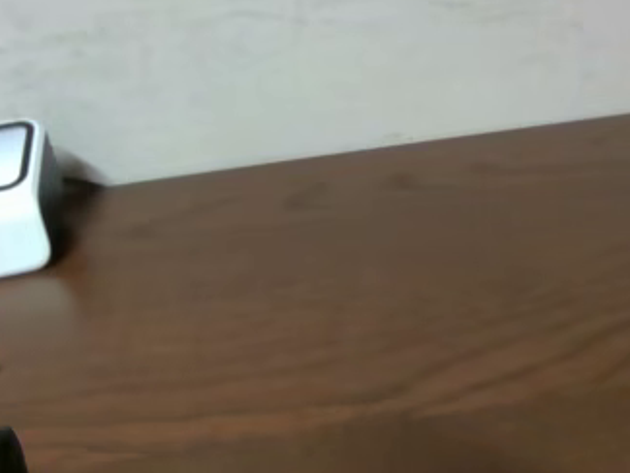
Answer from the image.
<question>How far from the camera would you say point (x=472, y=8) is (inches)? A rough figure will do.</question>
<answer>22 inches</answer>
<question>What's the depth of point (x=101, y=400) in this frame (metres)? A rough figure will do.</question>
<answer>0.36 metres</answer>
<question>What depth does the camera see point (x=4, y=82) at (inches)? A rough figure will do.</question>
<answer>22 inches</answer>
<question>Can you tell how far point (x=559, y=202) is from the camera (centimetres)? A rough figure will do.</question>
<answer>48 centimetres</answer>
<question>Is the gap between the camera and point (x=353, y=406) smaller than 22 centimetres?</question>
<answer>no</answer>
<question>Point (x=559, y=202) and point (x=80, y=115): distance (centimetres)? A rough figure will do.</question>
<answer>42 centimetres</answer>
